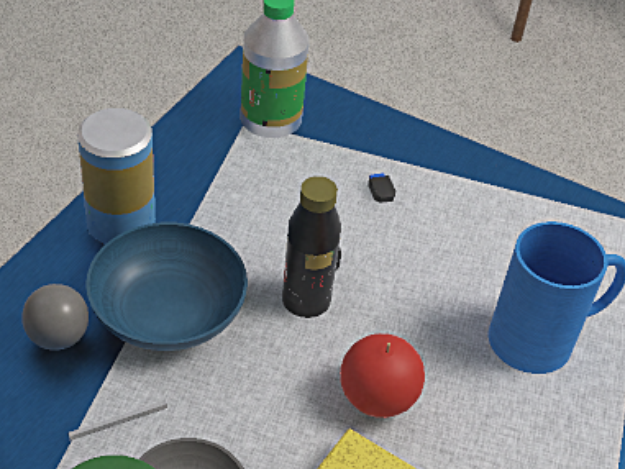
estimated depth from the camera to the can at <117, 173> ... 94.3 centimetres.
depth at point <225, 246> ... 97.4 centimetres.
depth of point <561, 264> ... 94.9 centimetres.
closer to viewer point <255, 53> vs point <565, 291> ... Point <565, 291>.
